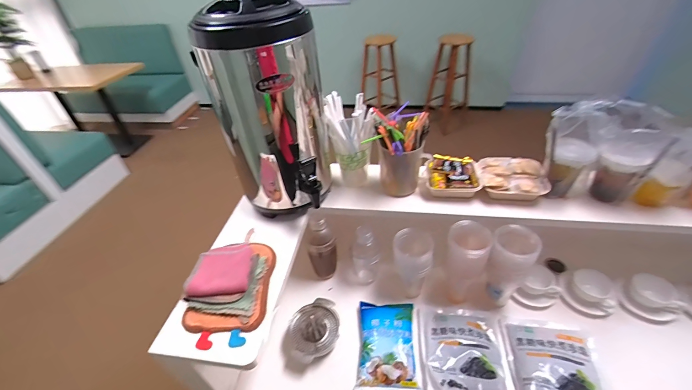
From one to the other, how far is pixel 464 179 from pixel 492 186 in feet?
0.23

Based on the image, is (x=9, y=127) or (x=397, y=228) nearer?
(x=397, y=228)

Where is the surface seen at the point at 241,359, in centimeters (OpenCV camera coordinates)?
(-17.9, 28.0, 54.3)

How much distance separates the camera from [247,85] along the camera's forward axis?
628 millimetres

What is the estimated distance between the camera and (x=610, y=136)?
651 millimetres

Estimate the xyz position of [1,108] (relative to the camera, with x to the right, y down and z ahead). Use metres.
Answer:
(-2.154, -0.538, 1.983)

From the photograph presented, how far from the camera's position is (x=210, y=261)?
26.17 inches

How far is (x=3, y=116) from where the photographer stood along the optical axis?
6.523 ft

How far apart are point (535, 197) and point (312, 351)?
2.122 ft

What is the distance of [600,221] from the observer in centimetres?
73.4

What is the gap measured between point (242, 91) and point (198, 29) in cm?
12.4

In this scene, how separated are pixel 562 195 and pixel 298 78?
70.3 cm

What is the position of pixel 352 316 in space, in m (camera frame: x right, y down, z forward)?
(0.019, 0.355, 0.926)

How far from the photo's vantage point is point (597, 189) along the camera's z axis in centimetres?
75.1

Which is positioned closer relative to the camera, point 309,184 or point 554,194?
point 309,184

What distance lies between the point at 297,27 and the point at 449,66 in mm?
2339

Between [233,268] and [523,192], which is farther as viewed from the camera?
[523,192]

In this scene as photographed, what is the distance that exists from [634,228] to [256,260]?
2.836ft

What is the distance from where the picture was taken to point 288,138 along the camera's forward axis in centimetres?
72.5

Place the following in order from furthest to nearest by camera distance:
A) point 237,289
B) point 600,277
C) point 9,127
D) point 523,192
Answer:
point 9,127
point 600,277
point 523,192
point 237,289

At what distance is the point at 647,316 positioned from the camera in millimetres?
792

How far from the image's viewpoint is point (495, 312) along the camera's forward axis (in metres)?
0.84

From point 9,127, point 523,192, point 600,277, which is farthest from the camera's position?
point 9,127
